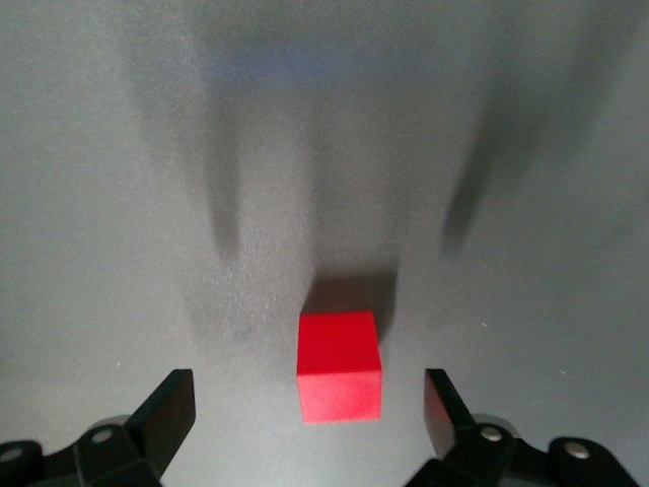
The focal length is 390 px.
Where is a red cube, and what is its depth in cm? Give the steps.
Location: (339, 360)
Edges: (336, 314), (341, 420)
Span in pixels = √((341 - 336)² + (420 - 314)²) = 106 px
Physical span ≈ 4.7 cm
Distance from the camera = focal length · physical span / span in pixels = 390 · 4.7 / 106 = 17.3 cm
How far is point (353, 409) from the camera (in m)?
0.168
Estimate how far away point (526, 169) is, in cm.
15.2
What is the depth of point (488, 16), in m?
0.122
